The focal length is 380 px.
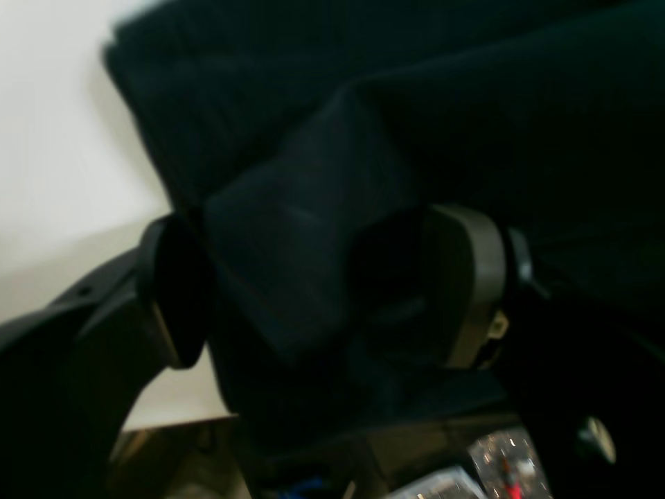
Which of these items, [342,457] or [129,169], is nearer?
[129,169]

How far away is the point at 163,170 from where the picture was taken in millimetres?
147

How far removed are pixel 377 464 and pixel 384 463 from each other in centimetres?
1.1

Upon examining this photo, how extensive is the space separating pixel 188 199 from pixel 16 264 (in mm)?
99

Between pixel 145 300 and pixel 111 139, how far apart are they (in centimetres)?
9.9

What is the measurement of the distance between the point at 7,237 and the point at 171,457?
2.344ft

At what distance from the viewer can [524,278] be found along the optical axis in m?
0.07

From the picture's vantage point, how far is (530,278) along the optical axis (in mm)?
74

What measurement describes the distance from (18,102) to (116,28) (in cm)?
5.6

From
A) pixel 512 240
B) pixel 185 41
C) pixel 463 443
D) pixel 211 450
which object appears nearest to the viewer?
pixel 512 240

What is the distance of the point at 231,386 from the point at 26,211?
0.12 m

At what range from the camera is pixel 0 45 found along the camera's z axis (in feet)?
0.47

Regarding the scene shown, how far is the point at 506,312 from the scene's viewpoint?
0.258 ft

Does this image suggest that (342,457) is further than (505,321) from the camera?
Yes

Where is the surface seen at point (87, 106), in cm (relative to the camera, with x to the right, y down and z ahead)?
(-9.4, -5.5, 14.4)

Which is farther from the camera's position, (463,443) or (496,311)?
(463,443)

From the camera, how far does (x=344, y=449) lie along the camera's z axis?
56.6 cm

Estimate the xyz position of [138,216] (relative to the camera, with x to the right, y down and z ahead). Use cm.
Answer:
(-8.0, -1.4, 15.4)

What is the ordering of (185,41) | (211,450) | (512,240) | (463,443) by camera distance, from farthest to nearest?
(211,450)
(463,443)
(185,41)
(512,240)

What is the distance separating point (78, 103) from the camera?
0.473ft

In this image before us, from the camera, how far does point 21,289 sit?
179 millimetres

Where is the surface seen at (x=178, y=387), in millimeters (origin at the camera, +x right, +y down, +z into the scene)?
(-74, 66, 179)

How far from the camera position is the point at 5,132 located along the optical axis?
15.4 centimetres
